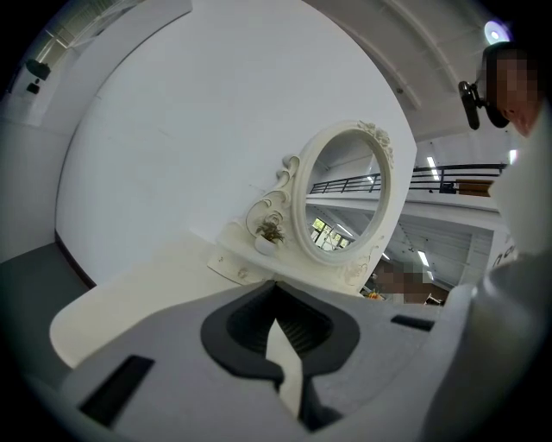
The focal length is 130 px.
The surface at (335,285) appears at a camera distance of 0.537m.
Relative to the surface at (185,207), the surface at (320,255) is further back by 0.095m.
Of the surface at (287,293) and the surface at (195,177), the shallower in depth is the surface at (287,293).
The surface at (229,279) is at a depth of 0.308m.
The range from the camera to the surface at (170,202) is 0.378m.
The distance of the surface at (287,293) from the surface at (170,202) is about 0.485m.
